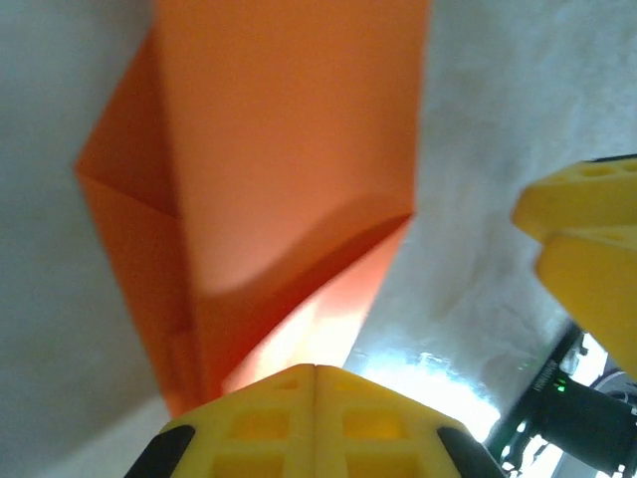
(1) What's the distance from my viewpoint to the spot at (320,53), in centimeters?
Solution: 10.0 centimeters
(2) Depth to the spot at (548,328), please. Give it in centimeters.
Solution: 33.7 centimeters
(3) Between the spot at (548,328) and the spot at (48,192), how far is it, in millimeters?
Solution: 378 millimeters
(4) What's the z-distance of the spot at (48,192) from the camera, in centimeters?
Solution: 6.8 centimeters
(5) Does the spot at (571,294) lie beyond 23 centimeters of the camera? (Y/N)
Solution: N
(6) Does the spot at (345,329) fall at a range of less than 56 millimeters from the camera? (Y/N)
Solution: N
